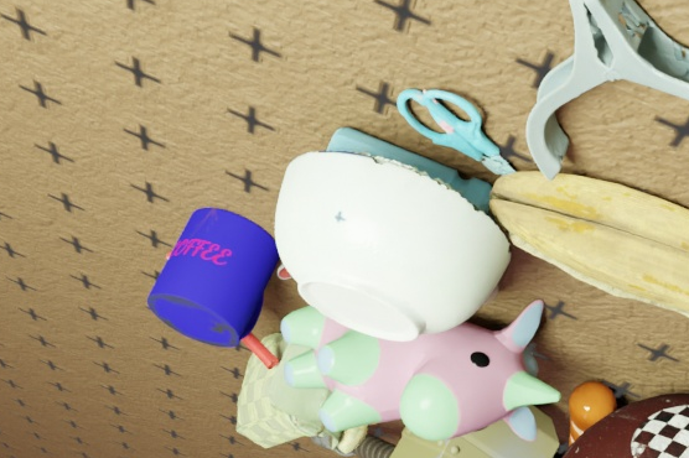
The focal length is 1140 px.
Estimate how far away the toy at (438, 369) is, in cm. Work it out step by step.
Opposite edges: (286, 383), (535, 377)
True size across the line of sight ≈ 19.5 cm
Size in the image = sqrt((535 - 286)^2 + (383 - 377)^2) = 249 px
Distance from the camera = focal length * true size / size in the image = 1140 * 19.5 / 249 = 89.3 cm
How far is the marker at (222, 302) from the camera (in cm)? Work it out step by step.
Opposite edges: (268, 235), (268, 368)
True size across the line of sight ≈ 11.5 cm
Size in the image = 368 - 235 = 133 px
Distance from the camera = focal length * true size / size in the image = 1140 * 11.5 / 133 = 98.6 cm
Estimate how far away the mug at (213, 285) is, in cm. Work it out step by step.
Opposite edges: (248, 218), (188, 337)
True size across the line of sight ≈ 10.9 cm
Size in the image = sqrt((248 - 188)^2 + (337 - 218)^2) = 133 px
Distance from the camera = focal length * true size / size in the image = 1140 * 10.9 / 133 = 93.4 cm
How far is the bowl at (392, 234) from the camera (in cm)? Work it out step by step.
Opposite edges: (276, 246), (510, 246)
True size across the line of sight ≈ 14.7 cm
Size in the image = 510 - 276 = 234 px
Distance from the camera = focal length * true size / size in the image = 1140 * 14.7 / 234 = 71.6 cm
